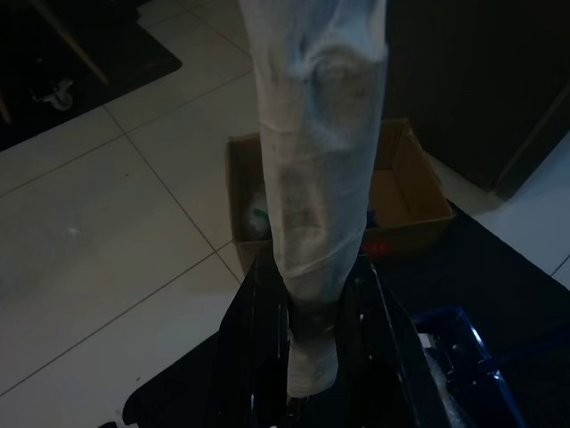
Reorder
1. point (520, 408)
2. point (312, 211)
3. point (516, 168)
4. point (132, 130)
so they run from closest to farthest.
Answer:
point (312, 211) < point (520, 408) < point (516, 168) < point (132, 130)

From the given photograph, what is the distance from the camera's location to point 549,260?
77.4 cm

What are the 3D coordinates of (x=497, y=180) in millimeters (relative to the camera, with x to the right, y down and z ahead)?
(493, -84, 819)

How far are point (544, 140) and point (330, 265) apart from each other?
2.649ft

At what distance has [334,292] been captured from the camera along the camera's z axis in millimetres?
75

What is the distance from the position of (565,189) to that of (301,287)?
106.1cm

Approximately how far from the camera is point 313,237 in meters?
0.065

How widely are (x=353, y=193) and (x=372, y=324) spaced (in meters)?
0.024

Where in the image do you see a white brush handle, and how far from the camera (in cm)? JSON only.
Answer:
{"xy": [321, 178], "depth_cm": 5.9}

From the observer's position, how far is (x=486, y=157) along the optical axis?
2.654 ft

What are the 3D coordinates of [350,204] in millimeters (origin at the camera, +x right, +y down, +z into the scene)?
(11, -2, 63)

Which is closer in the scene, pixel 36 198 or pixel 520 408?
pixel 520 408

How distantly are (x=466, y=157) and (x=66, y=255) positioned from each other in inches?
39.08

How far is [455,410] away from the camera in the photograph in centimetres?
60.0

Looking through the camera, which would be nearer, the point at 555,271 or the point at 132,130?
the point at 555,271

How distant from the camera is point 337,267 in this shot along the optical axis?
71mm

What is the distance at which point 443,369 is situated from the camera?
25.54 inches

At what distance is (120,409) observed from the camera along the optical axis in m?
0.665
